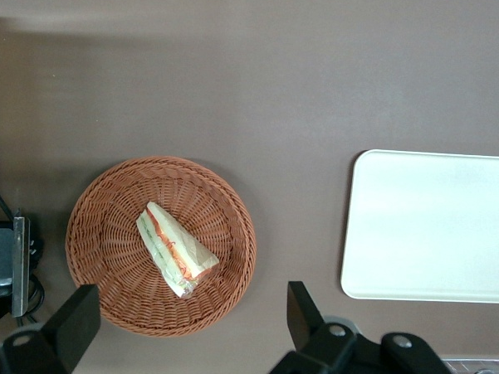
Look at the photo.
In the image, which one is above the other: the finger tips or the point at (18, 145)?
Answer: the point at (18, 145)
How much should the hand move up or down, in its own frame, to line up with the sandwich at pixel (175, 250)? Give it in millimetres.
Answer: 93mm down
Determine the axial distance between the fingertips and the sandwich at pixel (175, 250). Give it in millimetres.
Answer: about 275mm
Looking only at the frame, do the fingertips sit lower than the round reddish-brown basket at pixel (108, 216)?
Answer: yes
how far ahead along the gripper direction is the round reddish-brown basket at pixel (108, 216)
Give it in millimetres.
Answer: about 359mm
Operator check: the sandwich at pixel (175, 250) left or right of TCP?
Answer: left
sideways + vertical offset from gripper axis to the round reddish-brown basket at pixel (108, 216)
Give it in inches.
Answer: 7.7in left; 2.7in down
